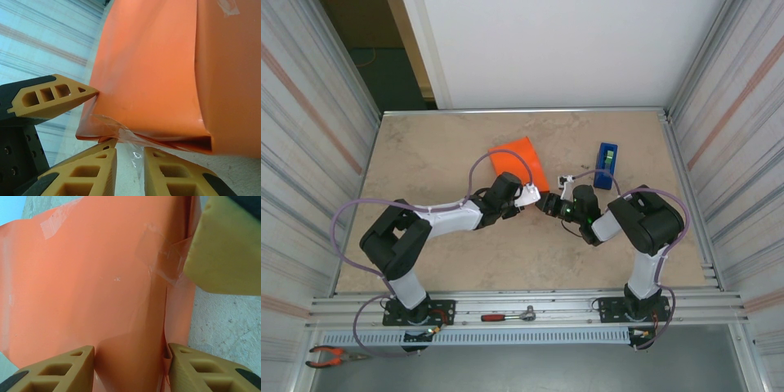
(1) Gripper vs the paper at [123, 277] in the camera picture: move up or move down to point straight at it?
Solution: Up
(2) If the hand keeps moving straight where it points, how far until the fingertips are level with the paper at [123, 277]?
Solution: 0.5 in
